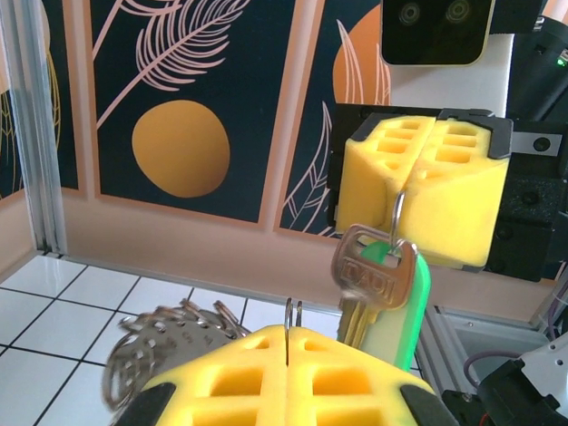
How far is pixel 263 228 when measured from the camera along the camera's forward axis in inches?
27.35

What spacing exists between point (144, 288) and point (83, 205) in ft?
0.719

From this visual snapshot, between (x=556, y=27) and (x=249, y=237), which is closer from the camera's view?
(x=556, y=27)

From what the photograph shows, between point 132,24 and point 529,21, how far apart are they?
56.8 cm

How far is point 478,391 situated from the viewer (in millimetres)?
438

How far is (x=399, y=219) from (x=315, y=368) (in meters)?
0.046

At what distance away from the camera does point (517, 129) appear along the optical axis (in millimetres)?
157

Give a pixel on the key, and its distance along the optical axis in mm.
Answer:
(374, 278), 96 mm

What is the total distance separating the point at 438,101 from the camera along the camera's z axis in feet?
0.551

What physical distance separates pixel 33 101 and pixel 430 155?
686 mm

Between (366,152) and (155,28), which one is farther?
(155,28)

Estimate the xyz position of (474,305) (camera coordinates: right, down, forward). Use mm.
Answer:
(393, 191, 737)

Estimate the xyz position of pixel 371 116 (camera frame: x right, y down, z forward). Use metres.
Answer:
(0.036, -0.039, 0.146)

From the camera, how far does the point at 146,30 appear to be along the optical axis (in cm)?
55.2

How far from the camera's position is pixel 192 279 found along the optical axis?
72.7 centimetres

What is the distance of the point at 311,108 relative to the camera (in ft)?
1.938

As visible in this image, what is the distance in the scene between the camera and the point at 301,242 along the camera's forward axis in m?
0.702

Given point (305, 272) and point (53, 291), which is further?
point (305, 272)
